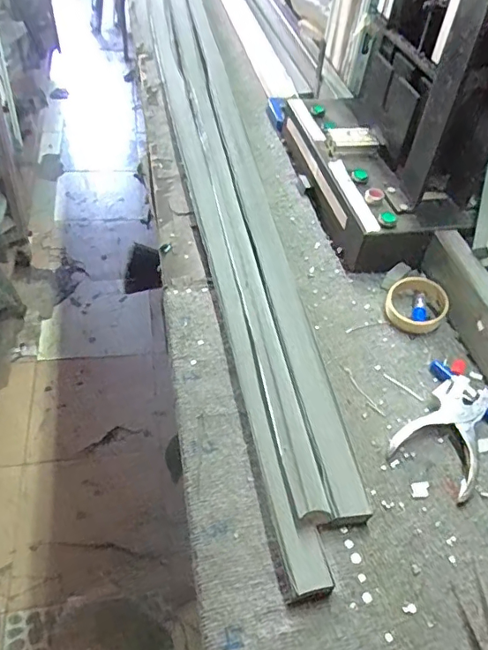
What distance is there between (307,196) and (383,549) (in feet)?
2.126

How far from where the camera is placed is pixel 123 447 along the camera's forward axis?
5.292 feet

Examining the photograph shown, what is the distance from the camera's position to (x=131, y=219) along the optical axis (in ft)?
7.659

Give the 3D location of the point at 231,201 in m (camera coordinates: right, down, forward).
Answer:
(-0.022, -0.221, 0.914)

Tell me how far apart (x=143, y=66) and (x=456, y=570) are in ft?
4.214

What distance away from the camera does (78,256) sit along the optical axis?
2198 millimetres

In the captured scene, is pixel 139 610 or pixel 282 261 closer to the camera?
pixel 282 261

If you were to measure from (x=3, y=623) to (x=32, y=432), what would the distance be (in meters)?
0.568

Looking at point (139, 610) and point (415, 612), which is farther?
point (139, 610)

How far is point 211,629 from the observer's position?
18.21 inches

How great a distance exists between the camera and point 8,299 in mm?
1644

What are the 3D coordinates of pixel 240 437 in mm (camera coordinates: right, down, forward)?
(-4, 134, 604)

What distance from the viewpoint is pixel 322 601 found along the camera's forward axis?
487 mm

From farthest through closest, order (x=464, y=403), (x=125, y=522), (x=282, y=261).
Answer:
1. (x=125, y=522)
2. (x=282, y=261)
3. (x=464, y=403)

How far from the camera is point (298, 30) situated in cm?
136.3

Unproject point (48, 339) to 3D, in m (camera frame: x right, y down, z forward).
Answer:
(-0.705, 0.054, 1.831)

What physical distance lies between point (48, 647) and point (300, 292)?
107.3 centimetres

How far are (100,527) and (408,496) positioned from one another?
1097 millimetres

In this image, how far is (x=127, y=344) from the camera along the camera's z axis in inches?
74.09

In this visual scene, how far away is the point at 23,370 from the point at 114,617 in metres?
0.865

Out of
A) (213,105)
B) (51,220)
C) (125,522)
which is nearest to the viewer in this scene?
(213,105)

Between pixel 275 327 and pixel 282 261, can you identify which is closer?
pixel 275 327

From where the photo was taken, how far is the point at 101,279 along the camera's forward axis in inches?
83.71
